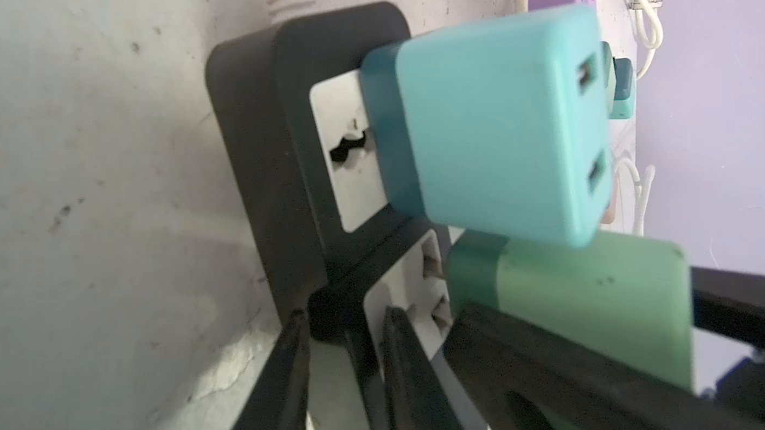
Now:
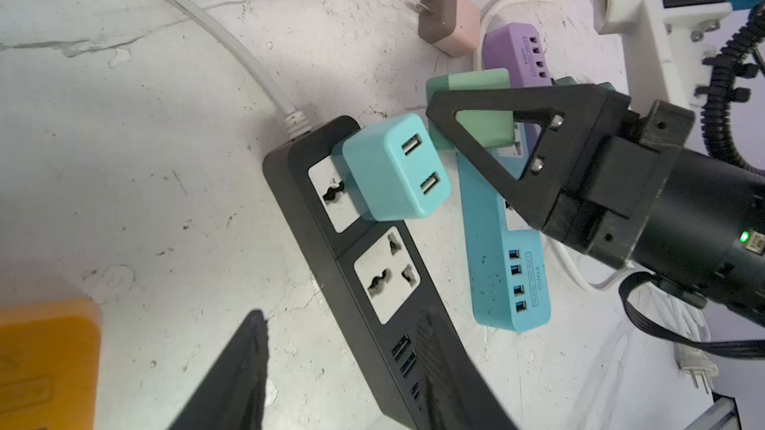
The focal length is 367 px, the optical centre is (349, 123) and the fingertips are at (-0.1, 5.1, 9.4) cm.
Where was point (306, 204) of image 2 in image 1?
[299, 161]
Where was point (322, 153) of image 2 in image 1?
[342, 64]
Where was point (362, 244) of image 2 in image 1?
[382, 256]
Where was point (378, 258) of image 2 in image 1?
[402, 289]
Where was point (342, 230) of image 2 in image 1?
[354, 227]
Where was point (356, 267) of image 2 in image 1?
[367, 302]
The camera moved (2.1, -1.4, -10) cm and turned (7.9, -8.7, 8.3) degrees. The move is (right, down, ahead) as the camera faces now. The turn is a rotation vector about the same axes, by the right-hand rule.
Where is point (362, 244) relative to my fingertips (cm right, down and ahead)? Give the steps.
In image 1: (382, 256)
Lens distortion: small
With the camera's turn undone = (382, 256) rotated by (-7.9, 8.7, -8.3) degrees = (468, 311)
Parallax in x = 468 − 362 = 106 px
Pixels from centre = 468 − 349 = 119 px
Depth = (focal length × move right − pixels from centre × move ahead) ÷ parallax = (367 × 2.1 − 119 × (-10)) ÷ 106 = (770.7 − (-1190)) ÷ 106 = 1960.7 ÷ 106 = 18.5 cm
Right of the camera ≈ 0.7 cm
Down from the camera ≈ 5.7 cm
From the fingertips = (right, down, depth) − fingertips = (0.7, 5.7, 18.5) − (-0.1, 5.1, 9.4) = (0.8, 0.6, 9.1) cm
Would closing now pinch that exact spot? no
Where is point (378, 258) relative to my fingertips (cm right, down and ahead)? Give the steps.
In image 1: (402, 289)
Lens distortion: small
With the camera's turn undone = (402, 289) rotated by (-7.9, 8.7, -8.3) degrees = (498, 348)
Parallax in x = 498 − 378 = 120 px
Pixels from centre = 498 − 349 = 149 px
Depth = (focal length × move right − pixels from centre × move ahead) ÷ parallax = (367 × 2.1 − 149 × (-10)) ÷ 120 = (770.7 − (-1490)) ÷ 120 = 2260.7 ÷ 120 = 18.8 cm
Right of the camera ≈ 1.5 cm
Down from the camera ≈ 6.5 cm
From the fingertips = (right, down, depth) − fingertips = (1.5, 6.5, 18.8) − (-0.1, 5.1, 9.4) = (1.6, 1.4, 9.4) cm
Would closing now pinch that exact spot? no
